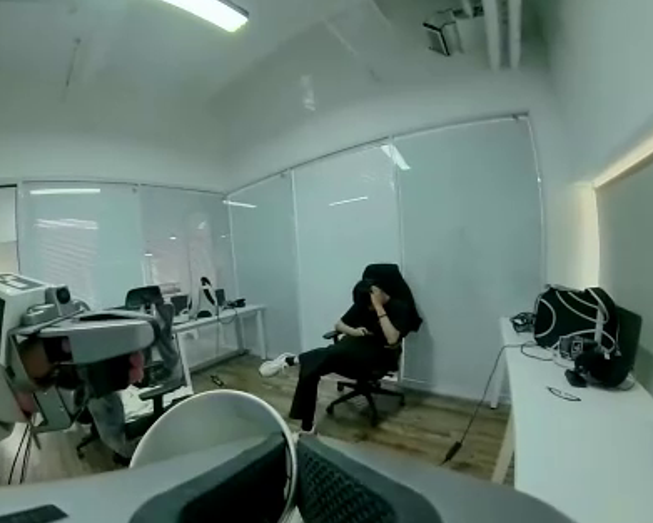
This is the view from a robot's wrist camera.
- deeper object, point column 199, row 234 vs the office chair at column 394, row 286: point column 199, row 234
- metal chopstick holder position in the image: not found
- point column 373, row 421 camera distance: 1.65 meters
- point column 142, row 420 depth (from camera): 0.99 meters
